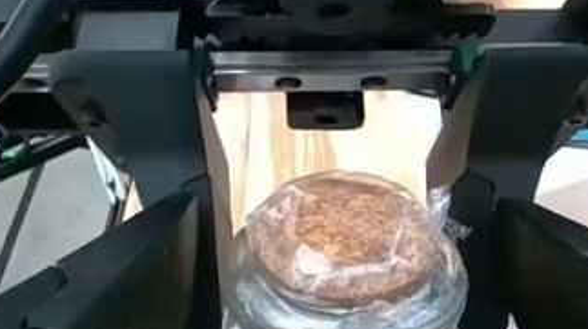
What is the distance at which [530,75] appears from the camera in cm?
11.2

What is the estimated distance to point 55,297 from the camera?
0.067 meters

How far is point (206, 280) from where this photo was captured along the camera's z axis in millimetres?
110

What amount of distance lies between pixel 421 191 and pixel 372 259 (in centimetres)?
33.8

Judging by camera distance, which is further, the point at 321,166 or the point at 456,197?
the point at 321,166

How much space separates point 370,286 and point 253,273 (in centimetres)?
1.7

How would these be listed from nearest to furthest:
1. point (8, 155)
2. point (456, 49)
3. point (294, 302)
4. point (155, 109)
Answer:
point (294, 302) → point (155, 109) → point (456, 49) → point (8, 155)

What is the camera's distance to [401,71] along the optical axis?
0.451 ft

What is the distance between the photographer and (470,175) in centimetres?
11.6

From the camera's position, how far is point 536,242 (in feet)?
0.297

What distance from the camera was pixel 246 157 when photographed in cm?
53.5

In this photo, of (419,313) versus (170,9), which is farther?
(170,9)

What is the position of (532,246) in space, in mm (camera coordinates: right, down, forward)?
(37, 12, 92)

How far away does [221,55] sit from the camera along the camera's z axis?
0.137 m

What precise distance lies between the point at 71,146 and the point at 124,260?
66.6 centimetres

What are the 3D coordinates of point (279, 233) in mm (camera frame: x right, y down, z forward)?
(-2, 11, 93)

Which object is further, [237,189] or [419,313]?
[237,189]

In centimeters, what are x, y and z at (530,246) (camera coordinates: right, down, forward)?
(3.7, 1.3, 9.2)

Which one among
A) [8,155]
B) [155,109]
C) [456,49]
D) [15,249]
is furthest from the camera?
[15,249]

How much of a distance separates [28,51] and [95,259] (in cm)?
3.9

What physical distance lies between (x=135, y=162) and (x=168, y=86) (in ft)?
0.057

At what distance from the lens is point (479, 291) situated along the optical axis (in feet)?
0.369

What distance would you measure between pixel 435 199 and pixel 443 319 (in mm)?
34
